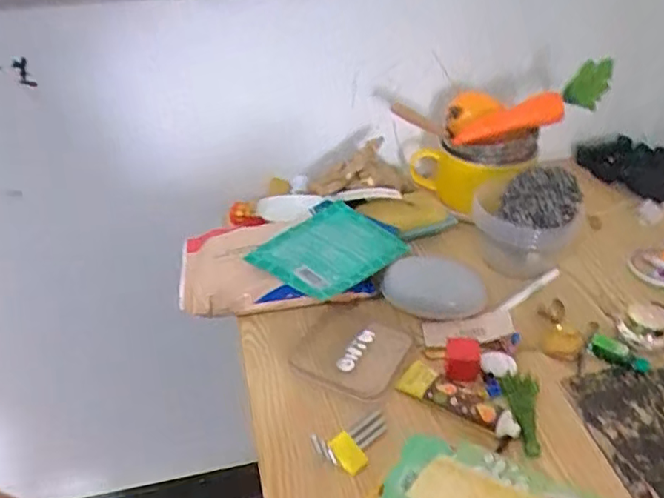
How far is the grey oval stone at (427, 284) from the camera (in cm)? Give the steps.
Endpoints: (380, 288), (485, 288)
Real size ≈ 12.3 cm
Size in the image = 485 - 380 = 105 px
Focal length ≈ 580 px
Distance from the camera = focal length * real size / size in the image = 580 * 12.3 / 105 = 67.9 cm
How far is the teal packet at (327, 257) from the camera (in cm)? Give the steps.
Endpoints: (245, 260), (409, 246)
Real size ≈ 20.3 cm
Size in the image = sqrt((409 - 245)^2 + (260 - 246)^2) = 165 px
Distance from the camera = focal length * real size / size in the image = 580 * 20.3 / 165 = 71.4 cm
